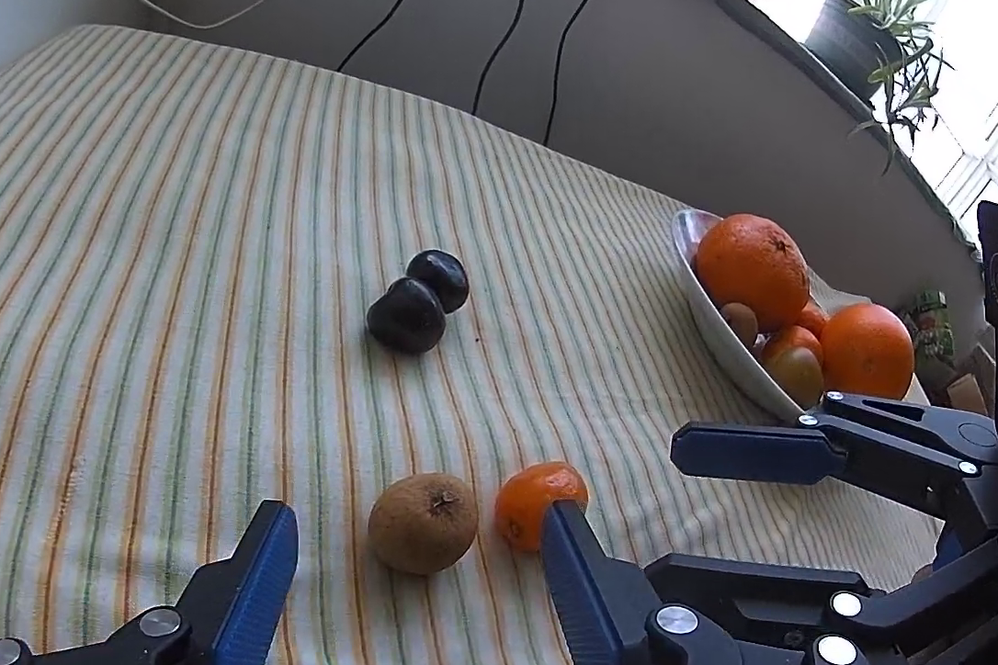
Looking at the brown fruit located at (x=425, y=516), how wide is it, in millimetres? Leave out the unit. 27
